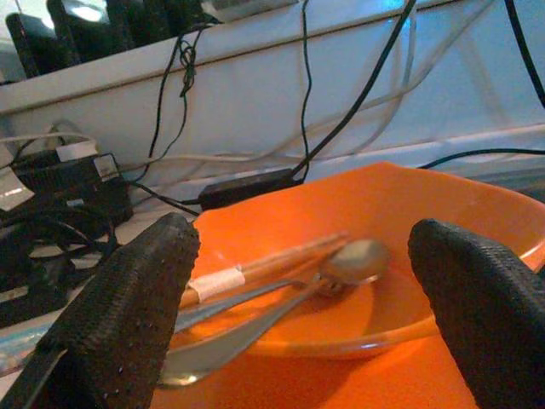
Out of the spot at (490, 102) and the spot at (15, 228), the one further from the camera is the spot at (490, 102).
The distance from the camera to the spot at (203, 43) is 45.2cm.
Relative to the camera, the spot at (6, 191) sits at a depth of 44.8cm.
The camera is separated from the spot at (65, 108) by 56.2cm.
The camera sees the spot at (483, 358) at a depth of 7.0cm.
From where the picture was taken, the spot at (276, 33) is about 42.9cm away.
